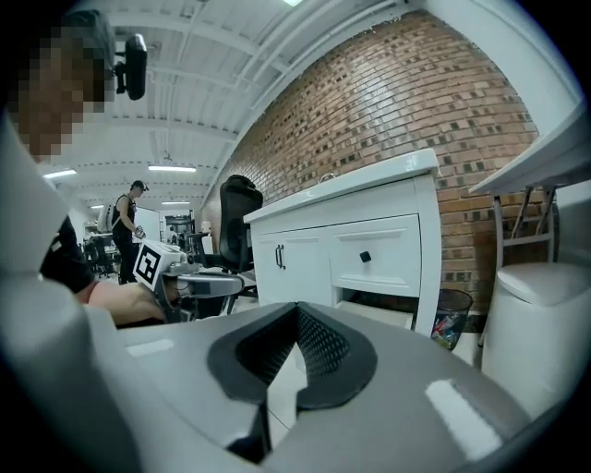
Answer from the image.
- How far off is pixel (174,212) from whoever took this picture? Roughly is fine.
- Roughly 407 centimeters.
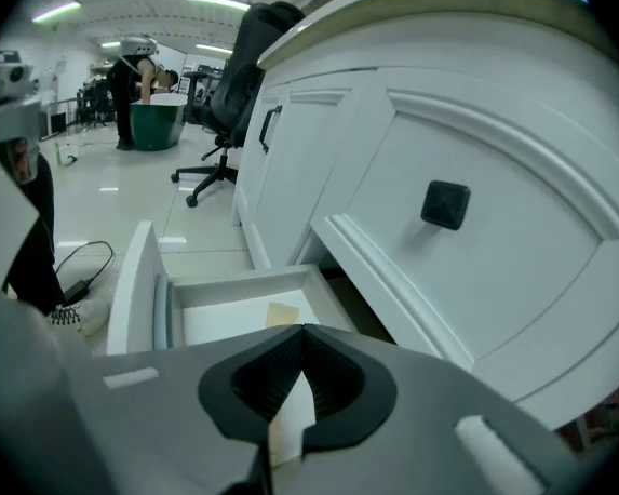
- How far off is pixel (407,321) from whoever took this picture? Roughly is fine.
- Roughly 12 centimeters.
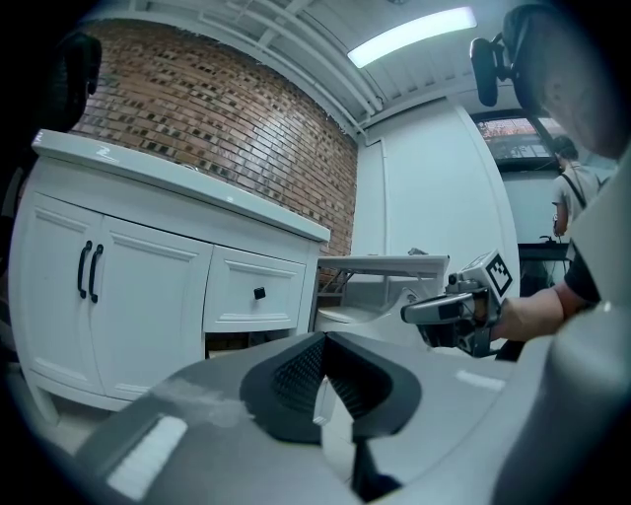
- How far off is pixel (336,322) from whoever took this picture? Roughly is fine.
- Roughly 76 centimeters.
